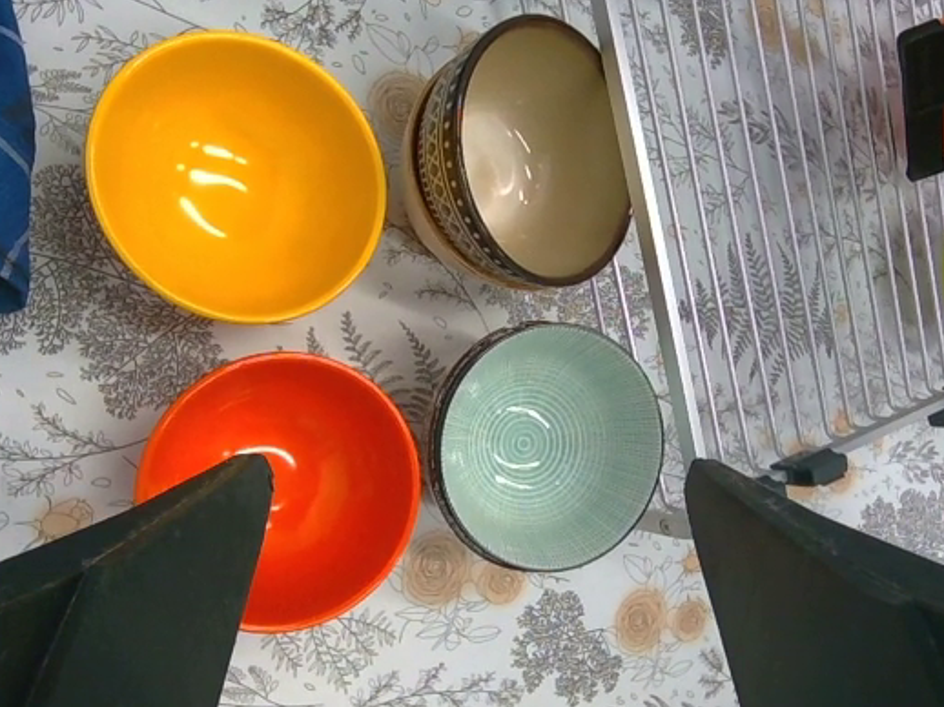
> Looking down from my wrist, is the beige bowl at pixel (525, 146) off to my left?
No.
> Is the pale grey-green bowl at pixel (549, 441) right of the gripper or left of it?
Right.
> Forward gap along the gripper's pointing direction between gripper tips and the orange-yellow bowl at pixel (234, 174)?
17.9cm.
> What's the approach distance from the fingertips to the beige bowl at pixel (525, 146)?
23.0cm.
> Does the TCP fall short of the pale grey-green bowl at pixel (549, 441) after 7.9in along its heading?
No.
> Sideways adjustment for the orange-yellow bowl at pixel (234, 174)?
Left by 10.5cm.
